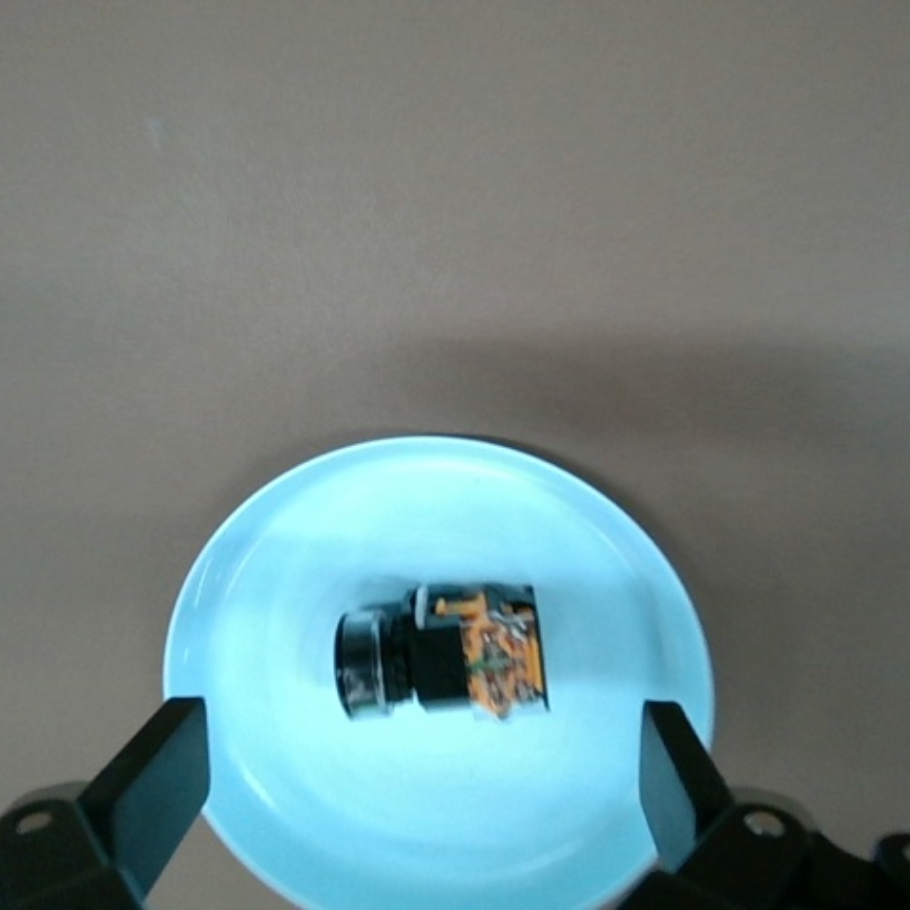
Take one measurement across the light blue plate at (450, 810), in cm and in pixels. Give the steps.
Actual size ≈ 18.5 cm
Edges: (165, 673), (709, 673)
Size in the image = 709 − 165 = 544 px
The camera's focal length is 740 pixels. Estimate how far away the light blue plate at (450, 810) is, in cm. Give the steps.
Depth = focal length × actual size ÷ size in the image = 740 × 18.5 ÷ 544 = 25.2 cm
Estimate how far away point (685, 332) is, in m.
0.238
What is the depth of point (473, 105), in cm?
23.1
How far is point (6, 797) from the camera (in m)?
0.290
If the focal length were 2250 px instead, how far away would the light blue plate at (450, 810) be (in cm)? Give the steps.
Depth = focal length × actual size ÷ size in the image = 2250 × 18.5 ÷ 544 = 76.5 cm
